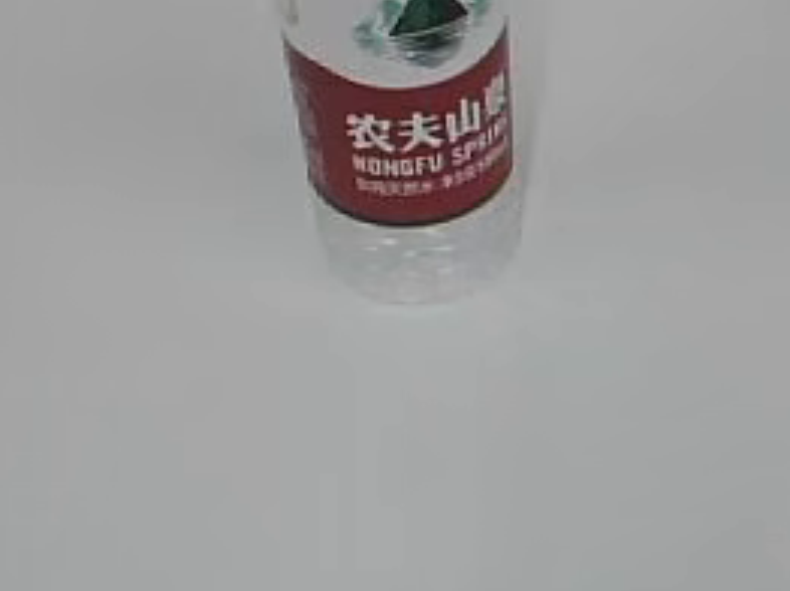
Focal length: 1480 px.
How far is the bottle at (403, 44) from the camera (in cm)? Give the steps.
True span ≈ 6.0 cm
Edge pixels: (284, 52), (507, 38)
Span in the image = √((507 − 284)² + (52 − 38)²) = 223 px
Distance = focal length × true span / span in the image = 1480 × 6.0 / 223 = 39.8 cm
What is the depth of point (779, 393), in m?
0.438
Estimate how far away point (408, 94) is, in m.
0.398
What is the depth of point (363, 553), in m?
0.402
